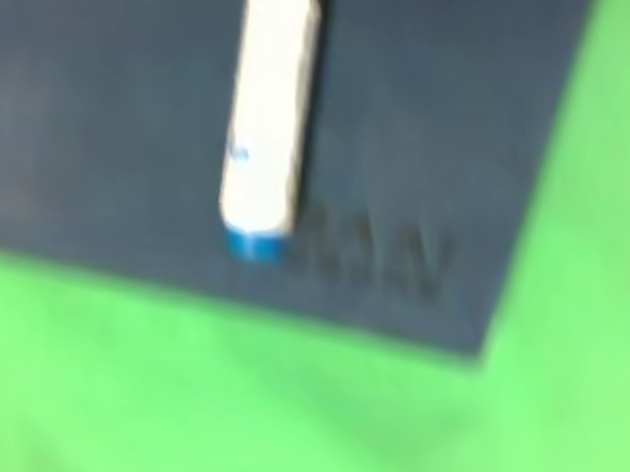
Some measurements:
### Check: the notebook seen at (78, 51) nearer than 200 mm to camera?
no

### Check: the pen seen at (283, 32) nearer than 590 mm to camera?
yes

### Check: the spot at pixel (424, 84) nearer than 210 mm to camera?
no

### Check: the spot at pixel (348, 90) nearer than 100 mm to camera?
no

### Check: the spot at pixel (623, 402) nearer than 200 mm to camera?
no

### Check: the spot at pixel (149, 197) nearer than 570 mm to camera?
yes

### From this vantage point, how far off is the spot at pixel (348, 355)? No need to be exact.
314 mm

